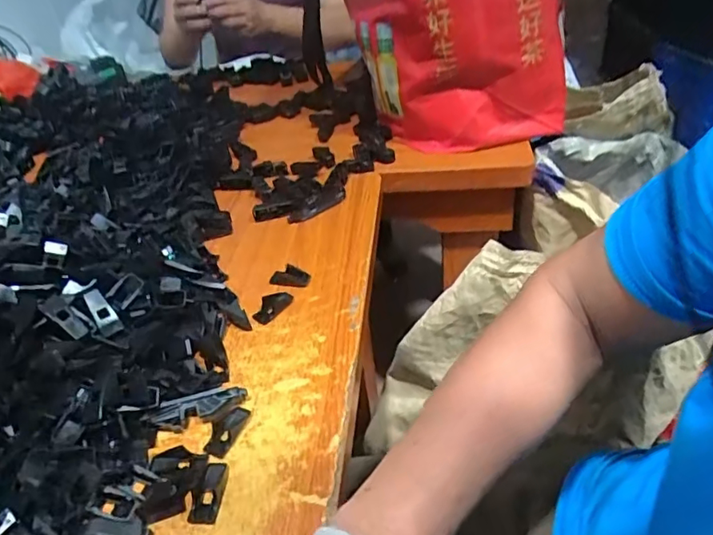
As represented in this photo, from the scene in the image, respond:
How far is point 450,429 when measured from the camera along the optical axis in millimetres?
310

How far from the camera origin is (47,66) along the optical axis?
42.46 inches

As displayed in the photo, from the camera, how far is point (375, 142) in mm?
790

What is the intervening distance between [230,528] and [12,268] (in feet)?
0.90

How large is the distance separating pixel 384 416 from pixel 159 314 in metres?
0.31

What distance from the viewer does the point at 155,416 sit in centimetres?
40.8

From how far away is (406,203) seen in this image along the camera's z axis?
2.461 feet

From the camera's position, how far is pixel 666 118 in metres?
0.97

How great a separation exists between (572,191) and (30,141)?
84.3 cm

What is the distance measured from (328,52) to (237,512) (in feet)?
3.59

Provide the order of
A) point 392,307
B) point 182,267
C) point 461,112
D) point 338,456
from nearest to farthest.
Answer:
point 338,456
point 182,267
point 461,112
point 392,307

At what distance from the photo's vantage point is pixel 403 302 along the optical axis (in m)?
1.55

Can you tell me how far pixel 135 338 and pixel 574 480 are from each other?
383 millimetres

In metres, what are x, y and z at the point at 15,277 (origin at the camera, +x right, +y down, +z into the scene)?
(-0.278, 0.008, 0.434)

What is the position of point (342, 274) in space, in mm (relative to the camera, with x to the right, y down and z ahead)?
(-14, 7, 553)

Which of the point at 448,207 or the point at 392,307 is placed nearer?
the point at 448,207

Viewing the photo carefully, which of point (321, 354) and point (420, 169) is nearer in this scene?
point (321, 354)

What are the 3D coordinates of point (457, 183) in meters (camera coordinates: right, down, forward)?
(0.138, -0.115, 0.730)

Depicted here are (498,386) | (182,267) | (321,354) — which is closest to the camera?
(498,386)

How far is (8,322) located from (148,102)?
0.60m

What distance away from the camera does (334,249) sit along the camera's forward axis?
0.59 metres

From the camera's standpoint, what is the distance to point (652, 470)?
0.37m

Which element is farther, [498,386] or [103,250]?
[103,250]
